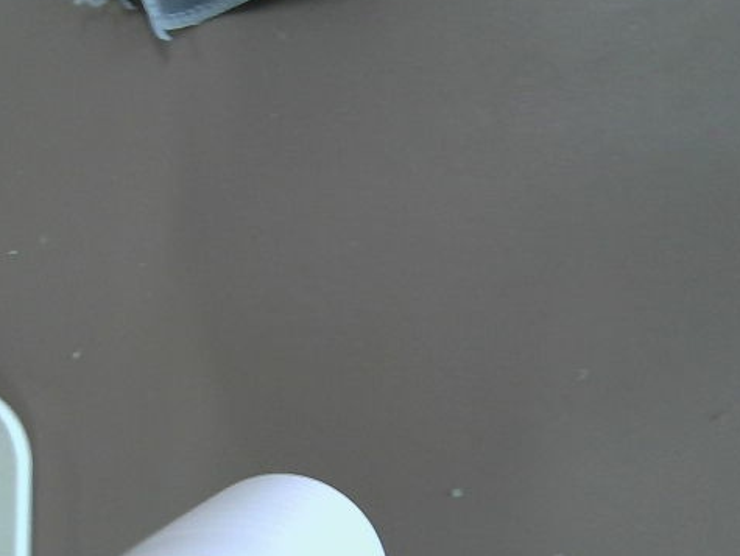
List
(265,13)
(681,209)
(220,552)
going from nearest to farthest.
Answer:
1. (220,552)
2. (681,209)
3. (265,13)

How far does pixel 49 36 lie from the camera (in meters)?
0.308

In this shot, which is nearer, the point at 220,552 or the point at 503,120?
the point at 220,552

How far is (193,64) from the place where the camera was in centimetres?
29.8

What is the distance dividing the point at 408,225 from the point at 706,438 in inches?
5.23

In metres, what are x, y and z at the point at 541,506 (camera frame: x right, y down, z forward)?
(0.064, 0.085, 0.270)

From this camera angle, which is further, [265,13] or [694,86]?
[265,13]

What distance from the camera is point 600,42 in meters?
0.277

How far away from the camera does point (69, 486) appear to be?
0.295 m

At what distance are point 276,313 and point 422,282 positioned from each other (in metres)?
0.060

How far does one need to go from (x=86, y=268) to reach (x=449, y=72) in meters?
0.170

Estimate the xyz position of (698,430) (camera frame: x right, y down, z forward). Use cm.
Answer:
(11.8, 5.5, 26.5)

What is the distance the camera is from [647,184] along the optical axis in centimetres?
27.2

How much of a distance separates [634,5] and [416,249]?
122 mm

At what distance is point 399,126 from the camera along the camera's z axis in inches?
11.23

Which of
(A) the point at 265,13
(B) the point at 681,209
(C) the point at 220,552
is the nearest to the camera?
(C) the point at 220,552

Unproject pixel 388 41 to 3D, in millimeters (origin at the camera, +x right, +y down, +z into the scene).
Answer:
(7, -94, 288)

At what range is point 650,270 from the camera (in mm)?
270

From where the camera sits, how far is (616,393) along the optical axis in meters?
0.269

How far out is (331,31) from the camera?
291 mm

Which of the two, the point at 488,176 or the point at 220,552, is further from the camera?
the point at 488,176

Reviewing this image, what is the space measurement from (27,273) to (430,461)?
18.7cm

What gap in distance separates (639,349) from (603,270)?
32mm
